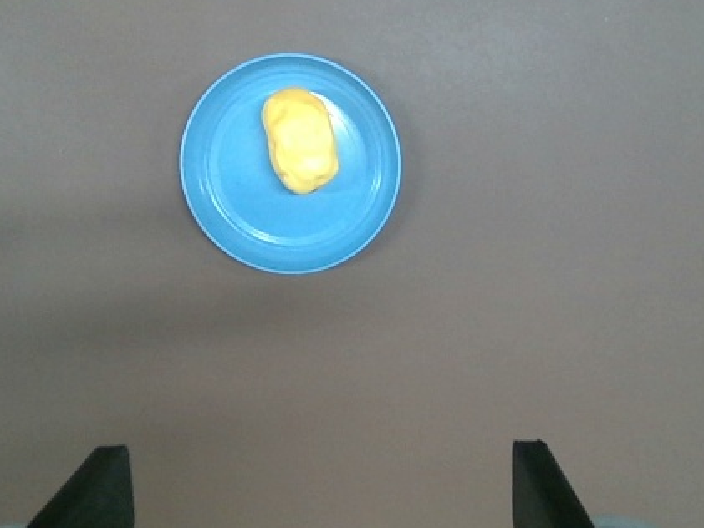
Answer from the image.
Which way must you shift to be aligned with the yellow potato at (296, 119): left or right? Left.
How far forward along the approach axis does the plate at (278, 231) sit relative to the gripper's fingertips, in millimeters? 443 mm.
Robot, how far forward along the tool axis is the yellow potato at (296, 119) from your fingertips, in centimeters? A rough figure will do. 40 cm.
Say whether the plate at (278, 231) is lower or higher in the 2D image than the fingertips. Higher.
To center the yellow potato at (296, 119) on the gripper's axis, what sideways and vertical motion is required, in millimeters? 44 mm to the left, then 98 mm up.
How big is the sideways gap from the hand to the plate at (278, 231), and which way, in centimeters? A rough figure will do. 7 cm to the left.
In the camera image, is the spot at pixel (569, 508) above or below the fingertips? Below.
